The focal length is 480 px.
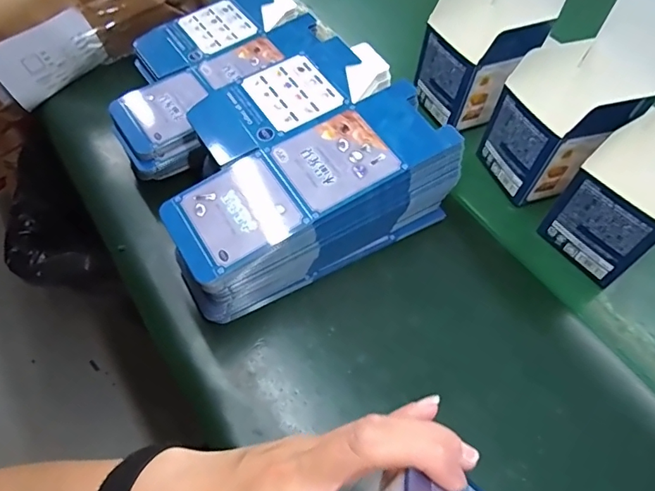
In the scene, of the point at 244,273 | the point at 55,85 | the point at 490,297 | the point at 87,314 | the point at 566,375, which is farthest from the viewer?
the point at 87,314

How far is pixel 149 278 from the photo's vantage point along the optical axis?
0.434 metres

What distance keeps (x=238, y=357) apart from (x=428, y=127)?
0.247 metres

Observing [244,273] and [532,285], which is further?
[532,285]

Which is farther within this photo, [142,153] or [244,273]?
[142,153]

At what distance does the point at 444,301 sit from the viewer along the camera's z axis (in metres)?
0.437

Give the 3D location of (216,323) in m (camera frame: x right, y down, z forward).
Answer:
(-0.095, 0.066, 0.404)

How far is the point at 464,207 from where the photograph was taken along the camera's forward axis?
19.10 inches

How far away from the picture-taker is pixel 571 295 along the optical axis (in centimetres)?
44.5

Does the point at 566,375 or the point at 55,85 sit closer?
the point at 566,375

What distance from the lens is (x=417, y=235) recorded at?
46.9 centimetres

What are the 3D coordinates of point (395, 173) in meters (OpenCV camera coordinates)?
(0.052, -0.056, 0.375)

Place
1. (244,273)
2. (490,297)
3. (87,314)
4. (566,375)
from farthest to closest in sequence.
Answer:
(87,314) → (490,297) → (566,375) → (244,273)

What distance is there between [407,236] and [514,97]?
0.527 feet

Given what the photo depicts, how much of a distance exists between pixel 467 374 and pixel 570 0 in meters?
0.342

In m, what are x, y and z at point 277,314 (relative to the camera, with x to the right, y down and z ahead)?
(-0.045, 0.062, 0.423)

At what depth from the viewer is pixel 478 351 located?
16.38 inches

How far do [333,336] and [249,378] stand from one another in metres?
0.080

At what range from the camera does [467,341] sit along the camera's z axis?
0.420 metres

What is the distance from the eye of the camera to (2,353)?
1.103 metres

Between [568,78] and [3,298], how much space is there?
127.0 cm

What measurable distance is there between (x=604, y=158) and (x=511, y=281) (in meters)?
0.129

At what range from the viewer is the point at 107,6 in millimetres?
504
